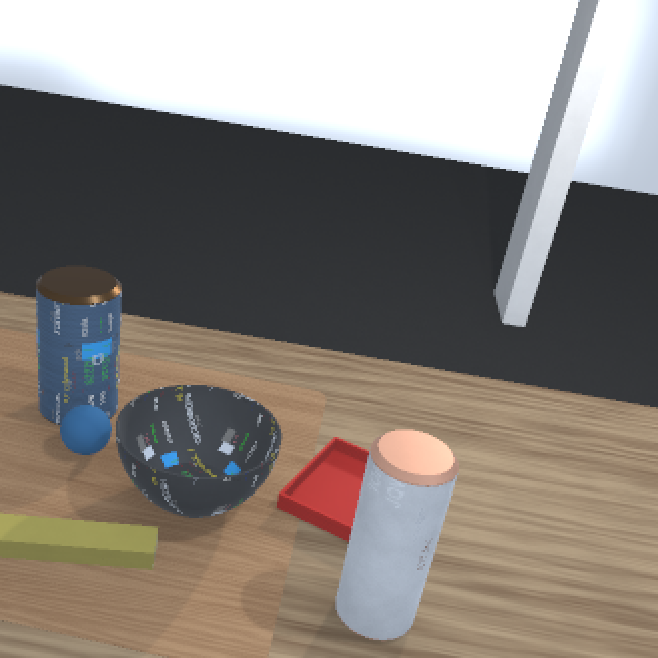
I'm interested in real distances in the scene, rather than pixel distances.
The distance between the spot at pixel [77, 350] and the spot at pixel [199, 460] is 13 centimeters.
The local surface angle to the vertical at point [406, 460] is 89°.
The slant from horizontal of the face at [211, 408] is 76°.
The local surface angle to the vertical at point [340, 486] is 90°.
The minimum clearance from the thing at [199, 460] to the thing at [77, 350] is 5 centimeters.
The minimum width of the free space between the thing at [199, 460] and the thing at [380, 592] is 8 centimeters.
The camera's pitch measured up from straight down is 64°.
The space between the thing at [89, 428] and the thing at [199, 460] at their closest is 3 centimeters.
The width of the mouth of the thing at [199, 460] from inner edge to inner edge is 12 centimeters.
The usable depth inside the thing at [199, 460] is 6 centimeters.
